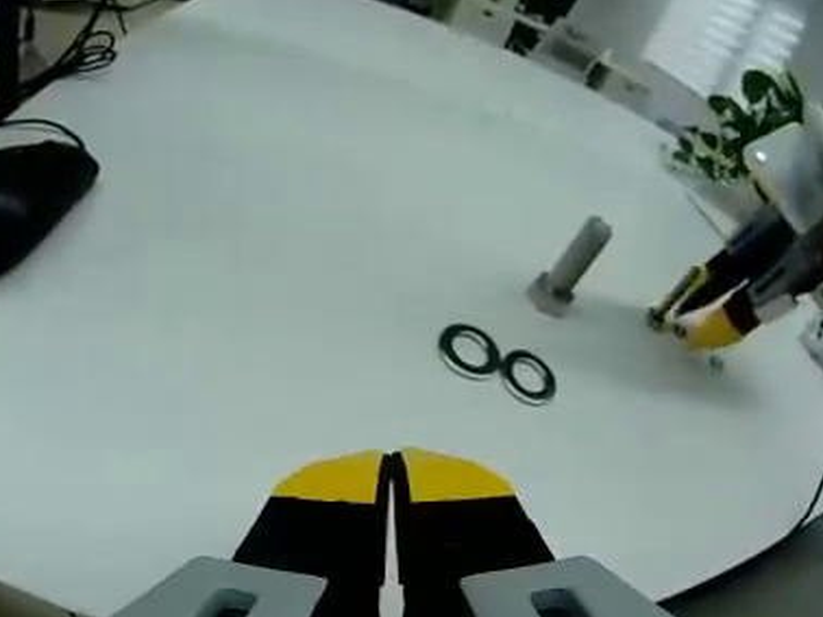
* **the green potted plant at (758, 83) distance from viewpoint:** 29.0 inches
